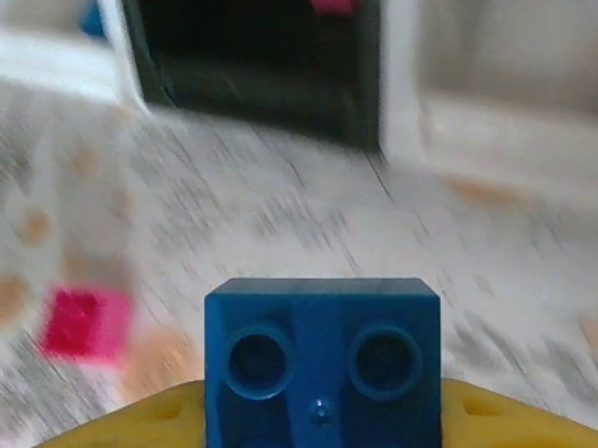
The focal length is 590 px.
Depth estimate for pixel (423, 73), please. Reply in plain English.
Approximately 20.2 centimeters.
Depth estimate for the blue lego near (321, 392), please. Reply in plain English.
Approximately 7.8 centimeters.
Depth estimate for pixel (168, 209), please. Reply in plain English.
Approximately 28.9 centimeters.
Depth estimate for pixel (359, 56), please. Reply in plain English.
Approximately 20.3 centimeters.
Depth estimate for pixel (85, 410), please. Reply in plain English.
Approximately 27.5 centimeters.
Depth estimate for pixel (476, 114), please. Reply in plain English.
Approximately 19.4 centimeters.
does pixel (358, 238) exceed 55 centimeters in distance from the camera
Reply YES or NO.
NO
